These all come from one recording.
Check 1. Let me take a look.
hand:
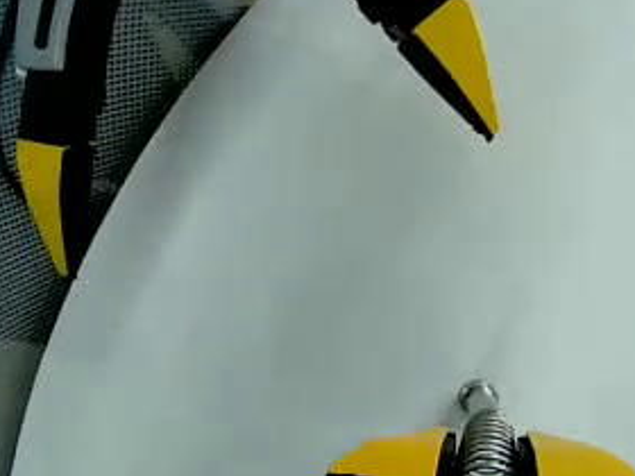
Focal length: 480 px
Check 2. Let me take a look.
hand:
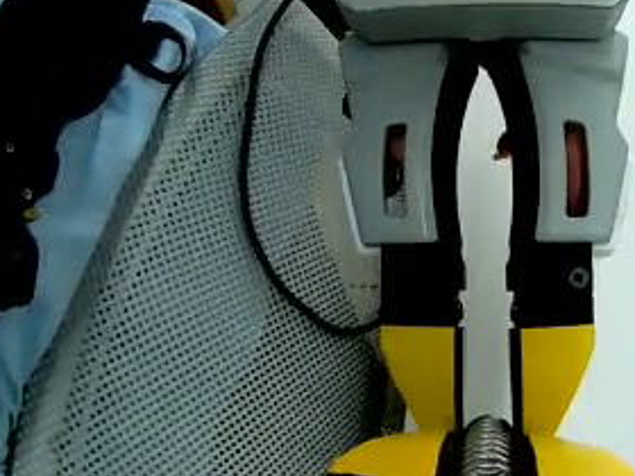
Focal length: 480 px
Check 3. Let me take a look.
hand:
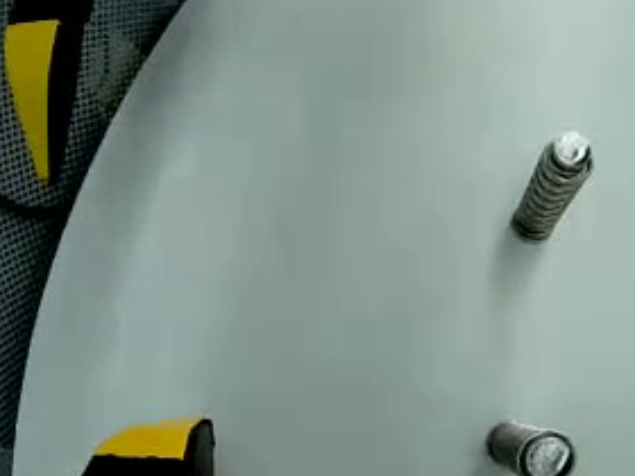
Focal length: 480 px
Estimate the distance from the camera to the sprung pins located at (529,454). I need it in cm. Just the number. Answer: 9.9
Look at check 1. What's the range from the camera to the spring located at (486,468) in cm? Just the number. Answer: 9.0
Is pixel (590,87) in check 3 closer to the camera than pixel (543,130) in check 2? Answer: no
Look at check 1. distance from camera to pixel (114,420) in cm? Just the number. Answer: 23.7
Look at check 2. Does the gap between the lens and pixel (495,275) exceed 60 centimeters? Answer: no
